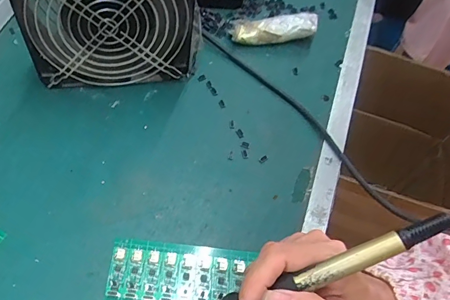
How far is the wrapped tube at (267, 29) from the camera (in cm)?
42.3
